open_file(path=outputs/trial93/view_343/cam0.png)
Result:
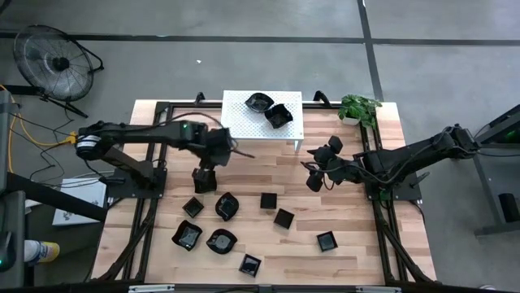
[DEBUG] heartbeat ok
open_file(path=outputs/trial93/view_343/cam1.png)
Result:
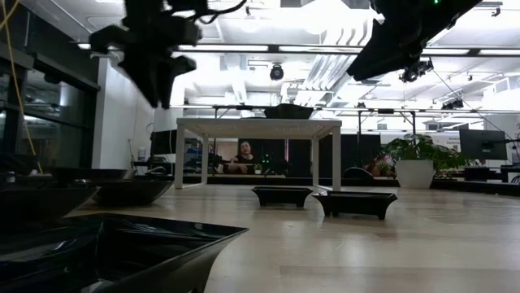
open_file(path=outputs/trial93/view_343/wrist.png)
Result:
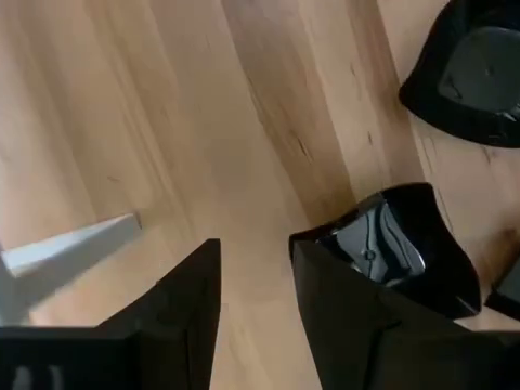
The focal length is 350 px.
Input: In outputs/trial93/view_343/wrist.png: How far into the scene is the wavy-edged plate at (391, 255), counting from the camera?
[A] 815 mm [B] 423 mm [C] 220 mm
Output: C
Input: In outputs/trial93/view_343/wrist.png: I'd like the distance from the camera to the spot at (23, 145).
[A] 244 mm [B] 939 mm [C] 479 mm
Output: A
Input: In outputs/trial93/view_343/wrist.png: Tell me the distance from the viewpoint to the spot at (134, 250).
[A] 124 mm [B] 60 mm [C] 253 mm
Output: C
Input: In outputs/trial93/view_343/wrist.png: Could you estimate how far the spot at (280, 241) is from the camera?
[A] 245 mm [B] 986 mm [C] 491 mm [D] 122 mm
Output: A
